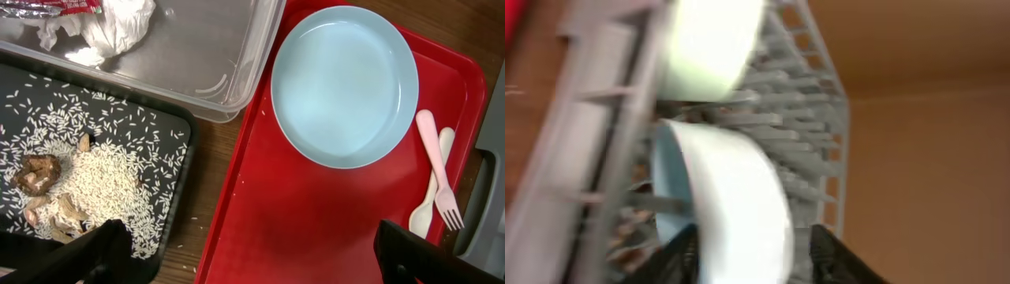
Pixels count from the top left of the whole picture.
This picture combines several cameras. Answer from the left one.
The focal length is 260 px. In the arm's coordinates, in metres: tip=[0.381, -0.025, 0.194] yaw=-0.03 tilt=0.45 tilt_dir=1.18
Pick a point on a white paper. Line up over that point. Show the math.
White paper: pixel (119, 25)
Where the gripper would land: (223, 164)
Offset right in the image ≈ -0.102 m
Offset up in the image ≈ 0.140 m
Image right, in the arm's axes = (cos(yaw), sin(yaw)) = (cos(-0.03), sin(-0.03)) = (1.000, -0.030)
Image up, in the arm's axes = (-sin(yaw), cos(yaw)) = (0.030, 1.000)
Move = offset right · image right + offset up · image up = -0.102 · (1.000, -0.030) + 0.140 · (0.030, 1.000) = (-0.098, 0.143) m
Goal = tip + move = (0.381, -0.025) + (-0.098, 0.143) = (0.283, 0.118) m
Length of the move = √((-0.098)² + 0.143²) = 0.173 m
Lined up before moving (within 0.02 m)? 0.173 ≥ 0.02, so no
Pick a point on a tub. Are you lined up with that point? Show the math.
Tub: pixel (206, 47)
Where the gripper would land: (223, 164)
Offset right in the image ≈ -0.020 m
Offset up in the image ≈ 0.129 m
Image right, in the arm's axes = (cos(yaw), sin(yaw)) = (cos(-0.03), sin(-0.03)) = (1.000, -0.030)
Image up, in the arm's axes = (-sin(yaw), cos(yaw)) = (0.030, 1.000)
Move = offset right · image right + offset up · image up = -0.020 · (1.000, -0.030) + 0.129 · (0.030, 1.000) = (-0.016, 0.130) m
Goal = tip + move = (0.381, -0.025) + (-0.016, 0.130) = (0.365, 0.105) m
Length of the move = √((-0.016)² + 0.130²) = 0.131 m
Lined up (within 0.02 m)? 0.131 ≥ 0.02, so no
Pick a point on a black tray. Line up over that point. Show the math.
Black tray: pixel (119, 95)
Where the gripper would land: (223, 164)
Offset right in the image ≈ -0.108 m
Offset up in the image ≈ 0.075 m
Image right, in the arm's axes = (cos(yaw), sin(yaw)) = (cos(-0.03), sin(-0.03)) = (1.000, -0.030)
Image up, in the arm's axes = (-sin(yaw), cos(yaw)) = (0.030, 1.000)
Move = offset right · image right + offset up · image up = -0.108 · (1.000, -0.030) + 0.075 · (0.030, 1.000) = (-0.106, 0.078) m
Goal = tip + move = (0.381, -0.025) + (-0.106, 0.078) = (0.275, 0.053) m
Length of the move = √((-0.106)² + 0.078²) = 0.132 m
Lined up before moving (within 0.02 m)? 0.132 ≥ 0.02, so no
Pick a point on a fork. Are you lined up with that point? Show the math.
Fork: pixel (433, 158)
Where the gripper would land: (223, 164)
Offset right in the image ≈ 0.269 m
Offset up in the image ≈ 0.006 m
Image right, in the arm's axes = (cos(yaw), sin(yaw)) = (cos(-0.03), sin(-0.03)) = (1.000, -0.030)
Image up, in the arm's axes = (-sin(yaw), cos(yaw)) = (0.030, 1.000)
Move = offset right · image right + offset up · image up = 0.269 · (1.000, -0.030) + 0.006 · (0.030, 1.000) = (0.269, -0.002) m
Goal = tip + move = (0.381, -0.025) + (0.269, -0.002) = (0.650, -0.027) m
Length of the move = √(0.269² + (-0.002)²) = 0.269 m
Lined up (within 0.02 m)? 0.269 ≥ 0.02, so no
